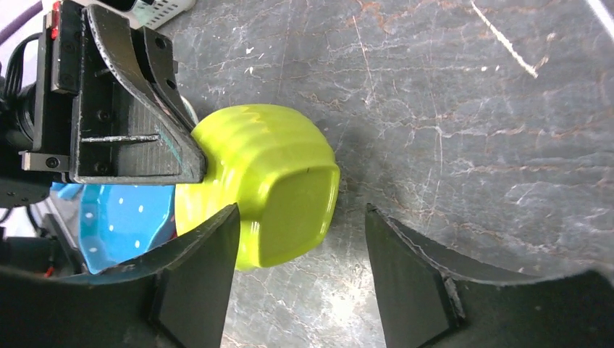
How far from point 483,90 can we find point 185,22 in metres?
0.387

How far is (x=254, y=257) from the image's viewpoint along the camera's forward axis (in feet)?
0.529

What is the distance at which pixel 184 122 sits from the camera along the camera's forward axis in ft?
0.564

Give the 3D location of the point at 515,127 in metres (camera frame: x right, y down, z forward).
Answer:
(0.119, -0.027, 0.176)

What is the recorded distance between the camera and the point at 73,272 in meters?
0.451

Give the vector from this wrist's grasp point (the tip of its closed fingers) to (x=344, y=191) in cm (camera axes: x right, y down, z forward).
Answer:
(3.0, -0.5, 8.1)

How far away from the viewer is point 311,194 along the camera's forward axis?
175mm

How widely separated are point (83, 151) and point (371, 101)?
186mm

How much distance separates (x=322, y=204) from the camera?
7.30 inches

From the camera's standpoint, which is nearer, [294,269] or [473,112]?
[473,112]

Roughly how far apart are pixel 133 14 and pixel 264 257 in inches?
16.16

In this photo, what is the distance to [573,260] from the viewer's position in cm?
15.1

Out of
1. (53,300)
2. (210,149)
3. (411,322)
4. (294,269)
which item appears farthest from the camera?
(294,269)

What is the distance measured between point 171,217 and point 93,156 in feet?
0.392

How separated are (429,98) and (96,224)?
39.3cm

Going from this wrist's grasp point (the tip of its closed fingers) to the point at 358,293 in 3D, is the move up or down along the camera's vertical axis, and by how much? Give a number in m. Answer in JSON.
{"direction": "down", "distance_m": 0.063}

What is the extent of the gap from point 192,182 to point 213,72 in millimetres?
248

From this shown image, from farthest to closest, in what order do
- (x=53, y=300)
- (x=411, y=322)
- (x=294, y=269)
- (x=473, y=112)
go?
(x=294, y=269) → (x=473, y=112) → (x=411, y=322) → (x=53, y=300)

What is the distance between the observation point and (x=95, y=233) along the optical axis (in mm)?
371

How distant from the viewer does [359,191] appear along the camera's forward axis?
22.4 cm

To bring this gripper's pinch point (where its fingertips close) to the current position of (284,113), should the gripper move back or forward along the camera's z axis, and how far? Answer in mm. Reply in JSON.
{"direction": "forward", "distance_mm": 34}

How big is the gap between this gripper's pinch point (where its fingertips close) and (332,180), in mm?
41

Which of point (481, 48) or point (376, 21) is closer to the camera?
point (481, 48)

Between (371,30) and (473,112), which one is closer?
(473,112)

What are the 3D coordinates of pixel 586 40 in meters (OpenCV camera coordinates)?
(0.149, -0.071, 0.164)

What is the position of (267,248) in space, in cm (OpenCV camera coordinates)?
(-2.0, 3.8, 16.3)

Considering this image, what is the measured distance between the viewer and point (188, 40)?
0.405 m
